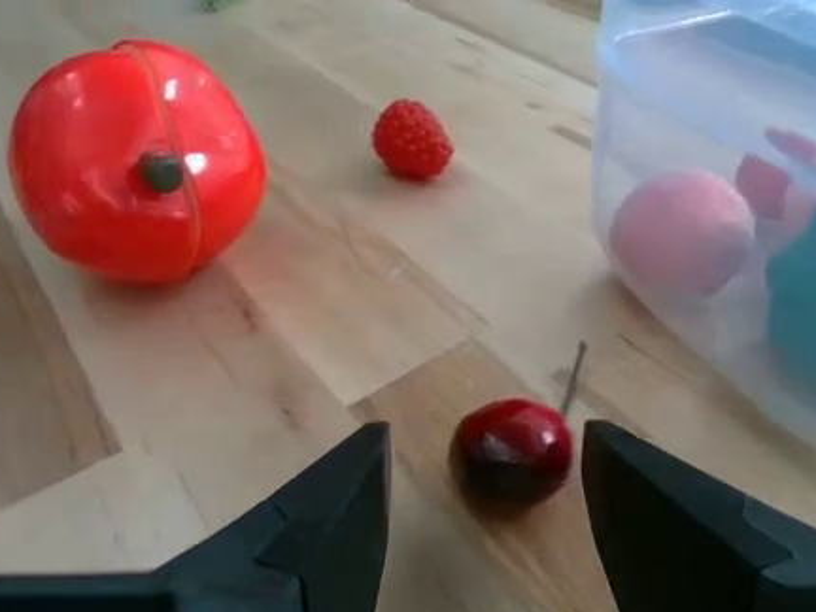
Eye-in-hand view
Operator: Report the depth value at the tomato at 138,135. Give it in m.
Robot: 0.137 m
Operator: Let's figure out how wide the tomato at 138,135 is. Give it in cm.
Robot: 5.8 cm
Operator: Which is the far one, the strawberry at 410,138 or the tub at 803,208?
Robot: the strawberry
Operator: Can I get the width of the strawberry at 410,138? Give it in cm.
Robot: 2.3 cm
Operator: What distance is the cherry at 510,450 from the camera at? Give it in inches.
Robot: 4.3 in
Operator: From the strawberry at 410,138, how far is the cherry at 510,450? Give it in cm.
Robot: 12.3 cm
